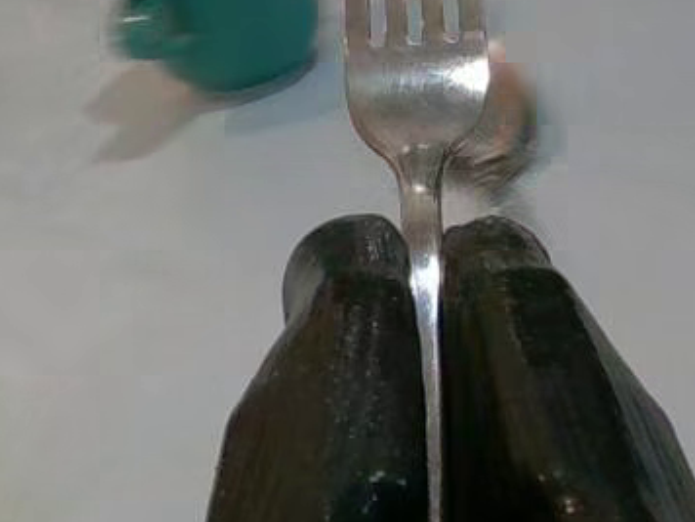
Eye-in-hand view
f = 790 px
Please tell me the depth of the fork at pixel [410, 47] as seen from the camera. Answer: 12.3 cm.
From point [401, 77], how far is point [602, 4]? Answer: 22.7 cm.
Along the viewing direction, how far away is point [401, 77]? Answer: 12.1 cm.
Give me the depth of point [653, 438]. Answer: 6.4 cm.
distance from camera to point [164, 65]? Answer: 30.2 cm.
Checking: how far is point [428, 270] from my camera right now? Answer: 10.0 cm.
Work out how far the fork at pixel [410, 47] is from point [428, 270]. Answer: 4.2 cm.
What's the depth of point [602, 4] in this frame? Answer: 31.3 cm.
